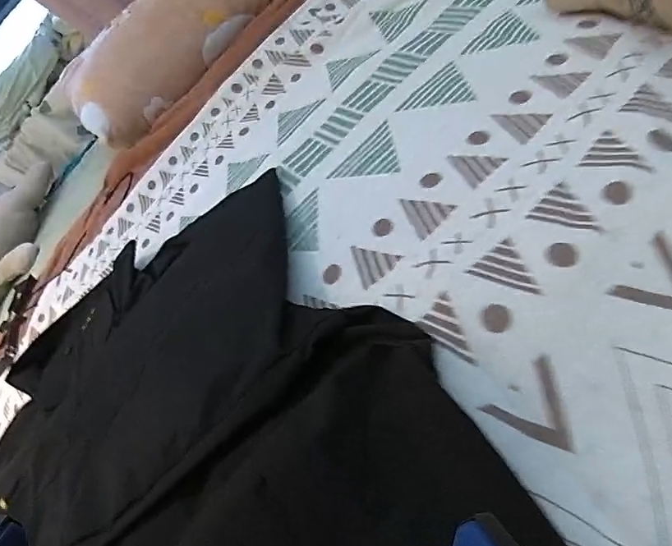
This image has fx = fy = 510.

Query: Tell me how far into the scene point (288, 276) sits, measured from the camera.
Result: 34.6 centimetres
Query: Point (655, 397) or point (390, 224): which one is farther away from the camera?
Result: Point (390, 224)
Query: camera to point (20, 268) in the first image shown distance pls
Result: 105.2 centimetres
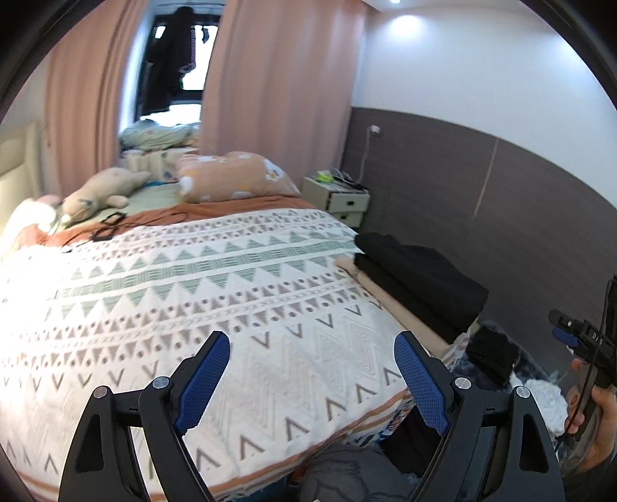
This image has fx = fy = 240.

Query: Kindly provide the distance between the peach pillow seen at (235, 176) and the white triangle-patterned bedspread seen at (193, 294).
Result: 80.2 centimetres
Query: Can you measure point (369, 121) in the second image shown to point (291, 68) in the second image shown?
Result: 83.3 centimetres
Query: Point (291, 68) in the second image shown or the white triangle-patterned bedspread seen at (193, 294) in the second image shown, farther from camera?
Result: Point (291, 68) in the second image shown
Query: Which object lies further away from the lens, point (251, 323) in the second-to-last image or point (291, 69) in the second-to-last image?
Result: Point (291, 69) in the second-to-last image
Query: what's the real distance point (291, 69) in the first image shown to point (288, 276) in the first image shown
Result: 36.7 centimetres
